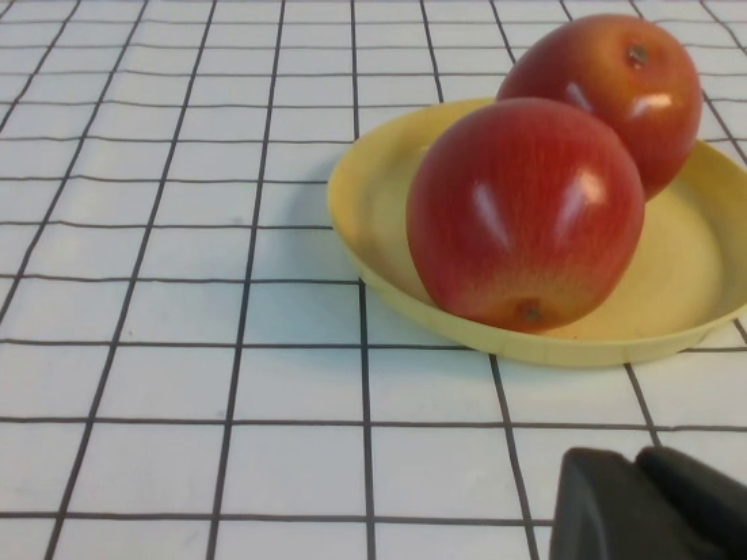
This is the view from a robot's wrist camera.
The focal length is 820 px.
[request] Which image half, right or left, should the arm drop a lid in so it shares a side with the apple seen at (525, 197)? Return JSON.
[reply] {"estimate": "right"}
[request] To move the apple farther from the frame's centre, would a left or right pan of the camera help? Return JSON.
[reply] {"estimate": "left"}
